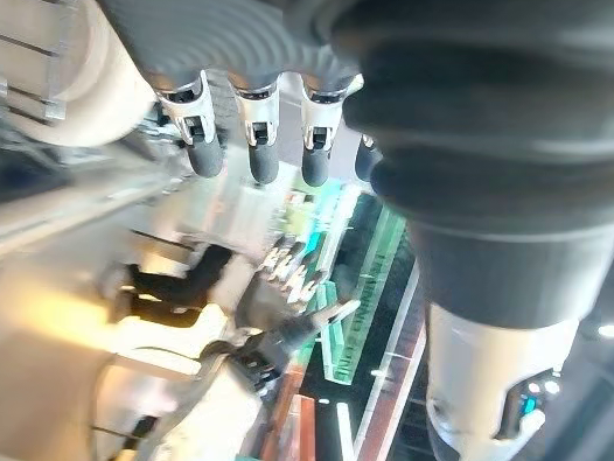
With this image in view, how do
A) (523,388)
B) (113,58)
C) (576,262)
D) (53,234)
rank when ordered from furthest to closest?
(53,234)
(113,58)
(523,388)
(576,262)

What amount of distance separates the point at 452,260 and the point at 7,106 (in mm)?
369

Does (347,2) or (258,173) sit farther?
(258,173)

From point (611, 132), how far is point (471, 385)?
0.09m

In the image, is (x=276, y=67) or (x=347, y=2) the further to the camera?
(x=276, y=67)

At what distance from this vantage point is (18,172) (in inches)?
14.66

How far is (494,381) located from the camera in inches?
4.51

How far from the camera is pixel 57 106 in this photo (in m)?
0.29

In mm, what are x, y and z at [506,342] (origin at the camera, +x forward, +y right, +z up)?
(100, 54, -31)

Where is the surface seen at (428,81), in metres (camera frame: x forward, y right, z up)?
(0.063, 0.020, 0.025)

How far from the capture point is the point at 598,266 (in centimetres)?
8.3

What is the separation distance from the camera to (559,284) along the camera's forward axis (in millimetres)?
84

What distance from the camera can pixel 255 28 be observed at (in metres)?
0.09

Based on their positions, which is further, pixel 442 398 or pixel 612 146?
pixel 442 398

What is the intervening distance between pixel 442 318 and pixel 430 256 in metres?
0.02

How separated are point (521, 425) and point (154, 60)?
16.8 cm

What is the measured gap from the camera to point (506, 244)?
0.08m

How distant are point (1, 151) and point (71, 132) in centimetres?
12.5

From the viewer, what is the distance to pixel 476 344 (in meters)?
0.10

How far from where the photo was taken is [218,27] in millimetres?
87

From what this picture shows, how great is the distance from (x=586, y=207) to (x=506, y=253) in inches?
0.66

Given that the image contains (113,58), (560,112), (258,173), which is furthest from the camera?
(113,58)

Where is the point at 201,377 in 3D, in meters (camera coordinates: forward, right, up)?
(0.437, -0.132, -0.183)
